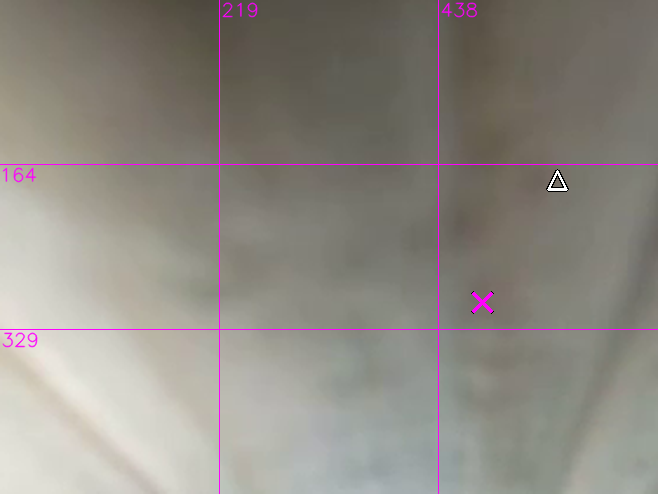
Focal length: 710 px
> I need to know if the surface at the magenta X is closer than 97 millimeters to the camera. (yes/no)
Yes.
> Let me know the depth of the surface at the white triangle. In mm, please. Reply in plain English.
41 millimeters.
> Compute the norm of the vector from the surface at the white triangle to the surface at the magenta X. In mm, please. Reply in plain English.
It comes to 9 millimeters.
